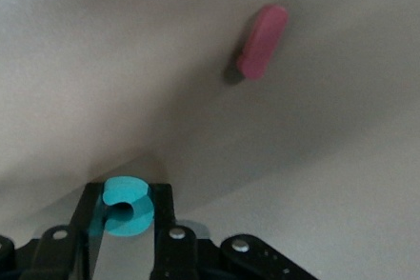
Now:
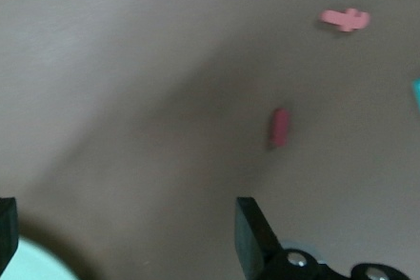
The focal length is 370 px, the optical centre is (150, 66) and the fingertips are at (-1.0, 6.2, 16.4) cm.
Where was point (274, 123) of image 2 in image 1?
[253, 32]
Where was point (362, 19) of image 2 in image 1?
out of view
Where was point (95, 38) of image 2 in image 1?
out of view
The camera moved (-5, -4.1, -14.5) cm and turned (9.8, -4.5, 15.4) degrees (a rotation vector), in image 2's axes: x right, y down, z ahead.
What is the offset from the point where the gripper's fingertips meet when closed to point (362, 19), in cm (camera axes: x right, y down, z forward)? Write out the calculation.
Match in image 1: out of view, so can't triangulate
Estimated depth ~ 26.7 cm
Right of the camera = (x - centre x) * depth / focal length = (362 - 150) * 26.7 / 370 = 15.3 cm
Down from the camera = (y - centre y) * depth / focal length = (19 - 66) * 26.7 / 370 = -3.4 cm
Offset = (right, down, depth) - fingertips = (15.3, -3.4, 26.7) - (-1.0, 6.2, 16.4) = (16.3, -9.6, 10.3) cm
Would the fingertips close on that exact spot? no
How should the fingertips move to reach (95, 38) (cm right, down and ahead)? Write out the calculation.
Match in image 1: out of view, so can't triangulate
Estimated depth ~ 26.7 cm
Right of the camera = (x - centre x) * depth / focal length = (95 - 150) * 26.7 / 370 = -4.0 cm
Down from the camera = (y - centre y) * depth / focal length = (38 - 66) * 26.7 / 370 = -2.0 cm
Offset = (right, down, depth) - fingertips = (-4.0, -2.0, 26.7) - (-1.0, 6.2, 16.4) = (-3.0, -8.2, 10.3) cm
Would the fingertips close on that exact spot? no
